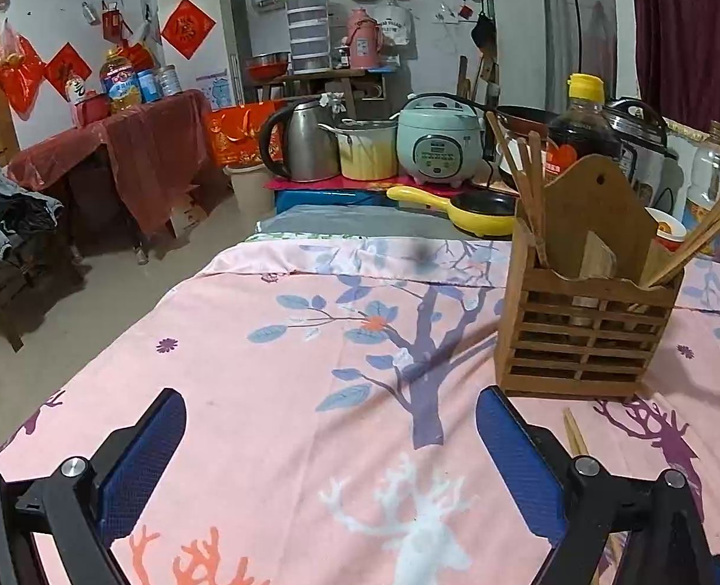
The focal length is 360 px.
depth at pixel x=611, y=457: 0.210 m.
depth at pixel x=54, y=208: 1.120 m.
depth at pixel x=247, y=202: 1.870 m.
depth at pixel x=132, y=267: 1.581 m.
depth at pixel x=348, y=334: 0.361 m.
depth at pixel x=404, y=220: 0.680 m.
